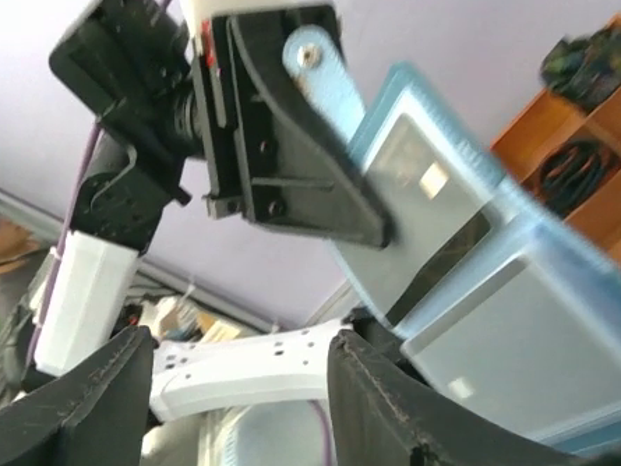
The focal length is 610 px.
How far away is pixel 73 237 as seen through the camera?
422 mm

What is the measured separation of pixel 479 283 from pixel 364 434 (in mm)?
139

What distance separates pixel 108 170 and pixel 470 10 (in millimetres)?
482

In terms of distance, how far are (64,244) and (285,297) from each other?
501mm

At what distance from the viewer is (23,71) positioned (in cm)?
67.0

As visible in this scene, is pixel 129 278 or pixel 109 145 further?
pixel 129 278

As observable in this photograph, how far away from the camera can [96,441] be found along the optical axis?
88 millimetres

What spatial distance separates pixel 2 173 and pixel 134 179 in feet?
1.553

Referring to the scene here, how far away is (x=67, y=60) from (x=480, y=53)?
52.1cm

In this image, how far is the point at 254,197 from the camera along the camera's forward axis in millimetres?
290

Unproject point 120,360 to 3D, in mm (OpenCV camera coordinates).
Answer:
(-36, 24, 111)

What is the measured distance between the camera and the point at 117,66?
1.097 feet

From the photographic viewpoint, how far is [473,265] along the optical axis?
0.744 feet

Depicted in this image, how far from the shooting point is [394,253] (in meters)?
0.252

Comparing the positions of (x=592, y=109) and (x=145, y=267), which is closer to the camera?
(x=592, y=109)

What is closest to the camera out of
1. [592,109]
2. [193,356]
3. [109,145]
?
[109,145]

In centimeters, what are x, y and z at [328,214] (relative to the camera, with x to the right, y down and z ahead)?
(0.7, -0.8, 26.9)

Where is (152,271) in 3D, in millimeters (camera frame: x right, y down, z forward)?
(-223, 54, 831)

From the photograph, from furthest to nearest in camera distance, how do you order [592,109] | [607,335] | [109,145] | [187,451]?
[187,451]
[592,109]
[109,145]
[607,335]

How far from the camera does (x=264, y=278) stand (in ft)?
2.896

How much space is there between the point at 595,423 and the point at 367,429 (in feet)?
0.486

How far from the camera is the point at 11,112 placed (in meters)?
0.697

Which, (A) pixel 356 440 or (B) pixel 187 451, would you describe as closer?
(A) pixel 356 440
